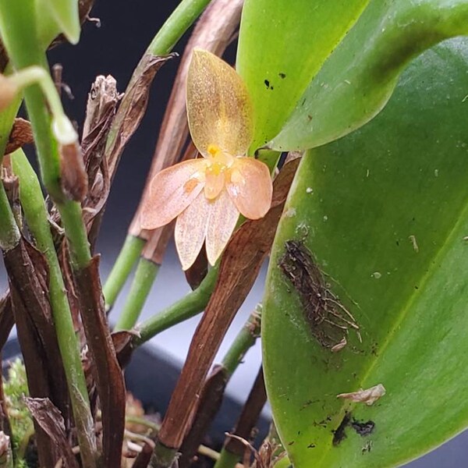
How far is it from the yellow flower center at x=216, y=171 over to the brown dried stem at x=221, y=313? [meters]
Somewhere around 0.015 m.
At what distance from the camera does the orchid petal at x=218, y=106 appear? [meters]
It's 0.079 m away.
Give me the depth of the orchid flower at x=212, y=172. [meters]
It's about 0.077 m away.
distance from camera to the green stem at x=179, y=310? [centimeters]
Roughly 9.3 cm.
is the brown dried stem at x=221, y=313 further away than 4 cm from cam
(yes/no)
Yes.
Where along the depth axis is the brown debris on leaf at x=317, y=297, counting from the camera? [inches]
It's 3.1 in away.
